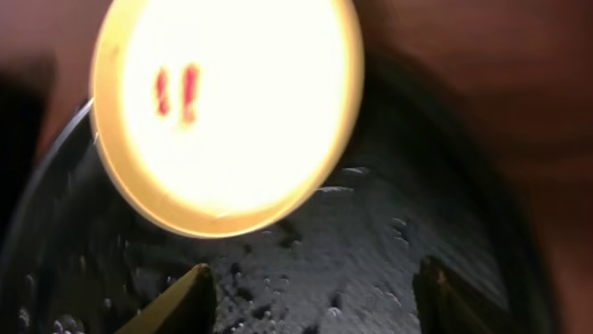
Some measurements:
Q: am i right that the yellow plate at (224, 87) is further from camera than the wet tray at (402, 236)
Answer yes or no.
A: yes
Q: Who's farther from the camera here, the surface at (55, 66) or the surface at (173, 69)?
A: the surface at (55, 66)
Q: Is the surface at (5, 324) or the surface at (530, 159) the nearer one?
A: the surface at (530, 159)
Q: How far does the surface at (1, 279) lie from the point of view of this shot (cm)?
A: roughly 29.1 cm
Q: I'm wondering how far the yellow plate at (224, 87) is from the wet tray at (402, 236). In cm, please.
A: roughly 13.6 cm
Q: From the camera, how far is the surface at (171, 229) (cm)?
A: roughly 22.8 cm
